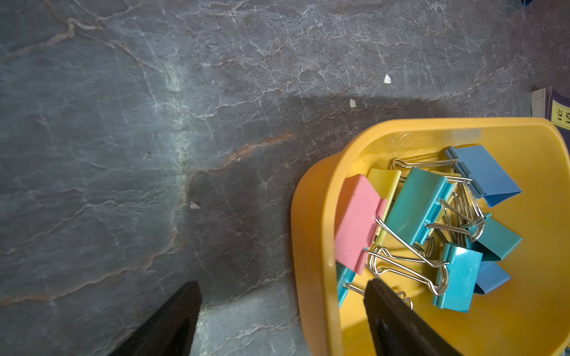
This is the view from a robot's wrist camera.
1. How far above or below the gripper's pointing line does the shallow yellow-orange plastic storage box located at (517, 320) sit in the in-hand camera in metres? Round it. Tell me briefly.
0.09 m down relative to the gripper axis.
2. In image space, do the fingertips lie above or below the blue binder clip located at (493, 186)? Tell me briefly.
The fingertips appear below the blue binder clip located at (493, 186) in the camera image.
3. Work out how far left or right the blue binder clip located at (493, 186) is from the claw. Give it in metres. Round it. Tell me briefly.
0.18 m right, more or less.
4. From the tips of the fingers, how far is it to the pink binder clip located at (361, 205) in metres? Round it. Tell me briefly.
0.07 m in a straight line.
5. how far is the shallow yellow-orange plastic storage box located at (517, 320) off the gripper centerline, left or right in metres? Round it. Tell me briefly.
Probably 0.20 m right.
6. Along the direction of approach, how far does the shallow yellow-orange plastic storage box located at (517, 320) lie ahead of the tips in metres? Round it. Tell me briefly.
About 0.04 m, forward only.
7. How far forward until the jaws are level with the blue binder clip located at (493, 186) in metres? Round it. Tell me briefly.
That'd be 0.08 m.
